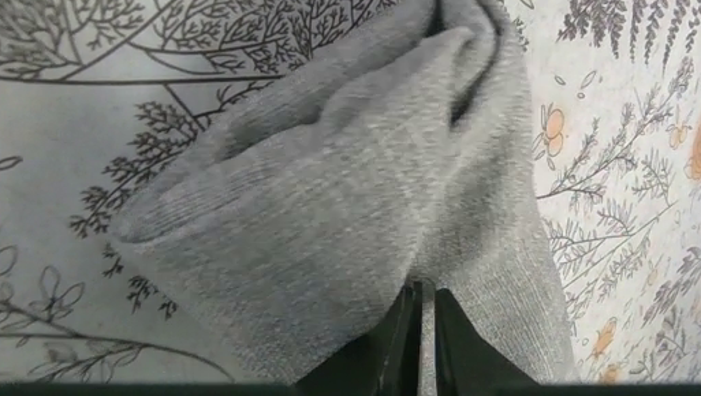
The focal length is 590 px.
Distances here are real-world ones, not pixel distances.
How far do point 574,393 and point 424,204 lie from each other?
84 millimetres

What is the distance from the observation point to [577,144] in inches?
7.72

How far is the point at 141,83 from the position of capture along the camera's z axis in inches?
4.00

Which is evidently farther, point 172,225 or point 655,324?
point 655,324

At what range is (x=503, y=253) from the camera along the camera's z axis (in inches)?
5.83

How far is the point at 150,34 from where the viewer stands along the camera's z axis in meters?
0.100

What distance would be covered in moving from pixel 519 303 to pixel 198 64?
0.104 m

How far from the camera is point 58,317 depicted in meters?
0.104

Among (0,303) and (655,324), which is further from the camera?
(655,324)

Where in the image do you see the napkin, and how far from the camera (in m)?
(368, 187), 0.109 m

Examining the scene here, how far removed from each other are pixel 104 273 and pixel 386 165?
52 millimetres

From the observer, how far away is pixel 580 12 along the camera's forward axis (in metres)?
0.175

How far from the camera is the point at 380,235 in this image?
0.114 metres

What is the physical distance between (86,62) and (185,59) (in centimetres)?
1.5

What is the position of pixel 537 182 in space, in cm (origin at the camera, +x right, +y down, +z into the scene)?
(6.1, -0.5, 18.6)

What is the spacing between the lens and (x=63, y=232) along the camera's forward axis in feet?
0.330

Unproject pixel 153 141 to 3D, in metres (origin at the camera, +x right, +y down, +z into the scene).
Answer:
(-0.033, -0.009, 0.105)

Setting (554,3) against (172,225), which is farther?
(554,3)
